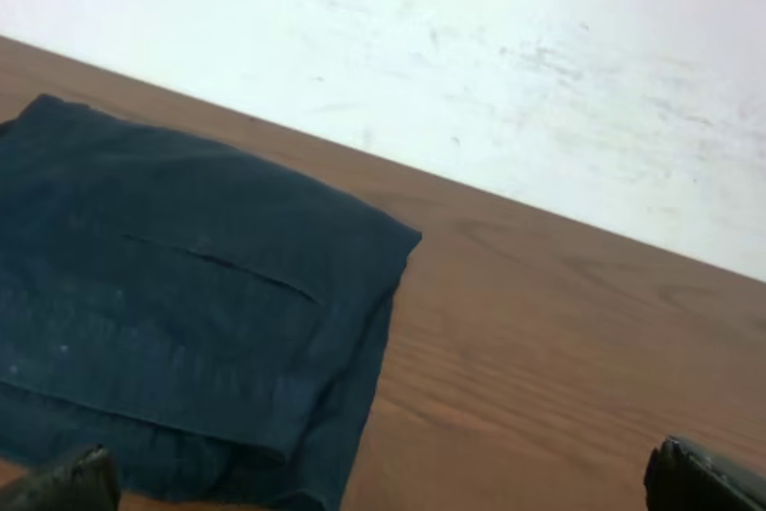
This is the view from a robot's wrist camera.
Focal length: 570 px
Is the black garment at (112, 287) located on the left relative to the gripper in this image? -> yes
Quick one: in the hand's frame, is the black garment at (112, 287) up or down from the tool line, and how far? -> down: 2.1 in
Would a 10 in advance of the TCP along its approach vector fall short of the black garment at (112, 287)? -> no
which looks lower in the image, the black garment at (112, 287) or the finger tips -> the finger tips
